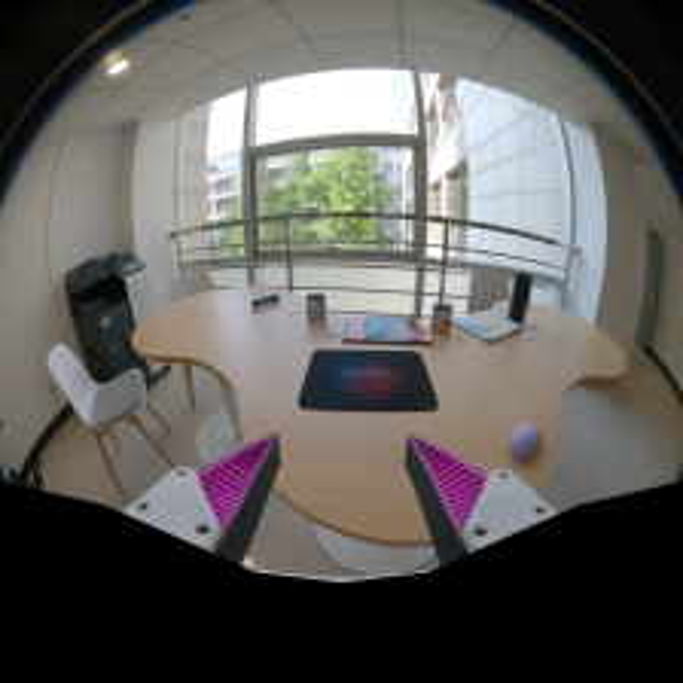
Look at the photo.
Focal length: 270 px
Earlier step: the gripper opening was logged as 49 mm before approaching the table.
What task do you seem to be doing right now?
It isn't certain, but my open gripper is facing a table with a few objects on it, perhaps to pick one up.
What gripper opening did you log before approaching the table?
49 mm
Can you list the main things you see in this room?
Table, dark mat, mugs, purple rounded object, chairs, printer, window
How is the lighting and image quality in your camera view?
Bright daylight, slightly blurry, fisheye distortion
Quick one: depth of the point at <327, 471>? Answer in mm. A rough figure will do. Leave out the unit.
390
